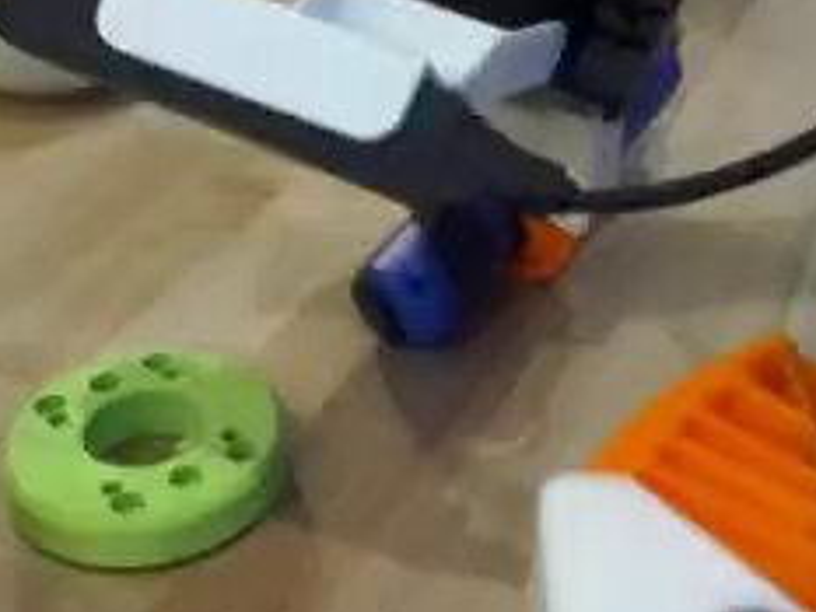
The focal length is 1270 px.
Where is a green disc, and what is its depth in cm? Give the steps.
Pixel: (145, 466)
Opposite edges: (4, 481), (278, 442)
Apparent size = √((278 - 4)² + (481 - 442)²) = 277 px
Actual size ≈ 8.2 cm
Distance = focal length · actual size / apparent size = 1270 · 8.2 / 277 = 37.6 cm
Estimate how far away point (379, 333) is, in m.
0.475
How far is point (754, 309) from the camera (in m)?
0.499
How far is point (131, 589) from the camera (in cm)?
37.7
